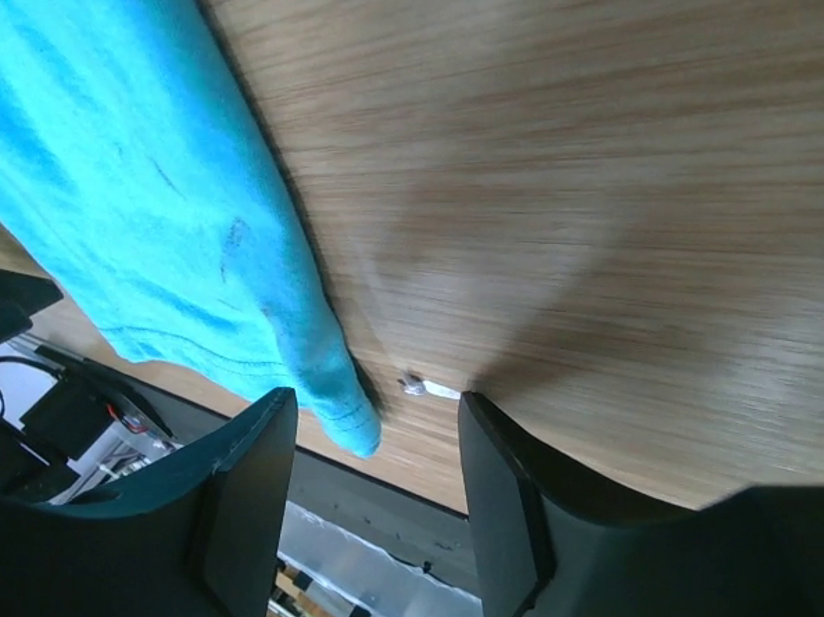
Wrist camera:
From the wrist camera view, is the cloth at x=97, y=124 on the gripper's left side? -> Yep.
How far ahead along the tool axis is the cloth from the TCP (metres)? Roughly is fine. -> About 0.05 meters.
